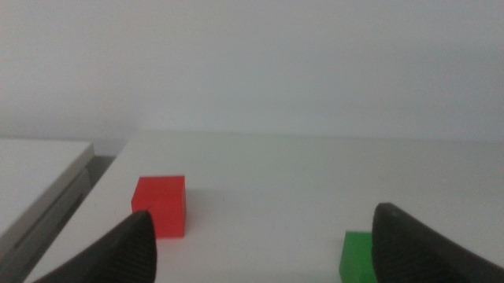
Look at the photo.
<question>How far forward of the tool tip is the red cube, along the tool axis?
a: 0.489 m b: 0.222 m c: 0.150 m d: 0.330 m</question>
<answer>b</answer>
<question>lateral delta fingertips to the red cube
a: 0.098 m left b: 0.098 m right</question>
<answer>a</answer>
